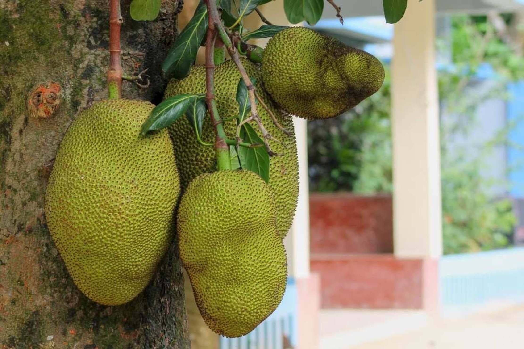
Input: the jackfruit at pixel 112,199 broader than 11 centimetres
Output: Yes.
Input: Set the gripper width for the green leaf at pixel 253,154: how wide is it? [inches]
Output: 2.1 inches, roughly.
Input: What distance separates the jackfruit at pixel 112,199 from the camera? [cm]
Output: Approximately 224.2 centimetres.
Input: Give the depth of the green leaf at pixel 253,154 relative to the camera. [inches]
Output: Maybe 92.7 inches.
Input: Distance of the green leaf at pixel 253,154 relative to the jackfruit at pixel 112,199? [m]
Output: About 0.298 metres.
